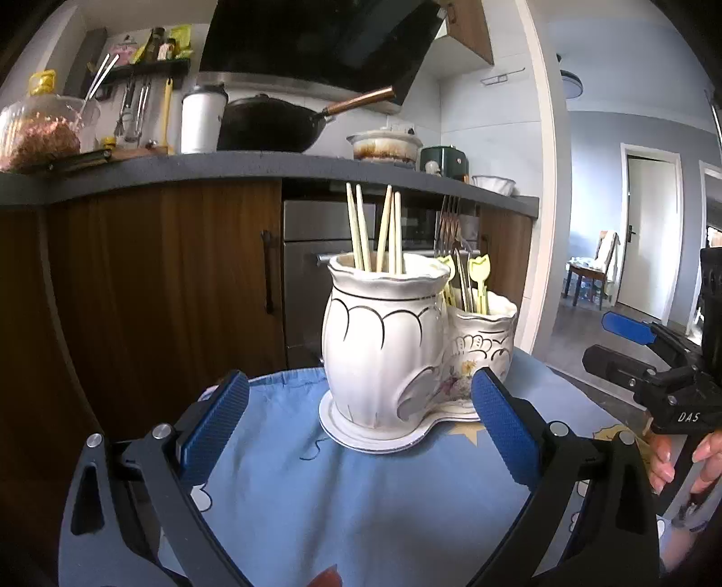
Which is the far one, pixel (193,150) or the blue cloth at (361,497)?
pixel (193,150)

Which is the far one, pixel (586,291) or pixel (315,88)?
pixel (586,291)

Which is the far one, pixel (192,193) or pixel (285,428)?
pixel (192,193)

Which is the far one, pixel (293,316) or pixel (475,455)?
pixel (293,316)

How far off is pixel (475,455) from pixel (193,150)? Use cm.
56

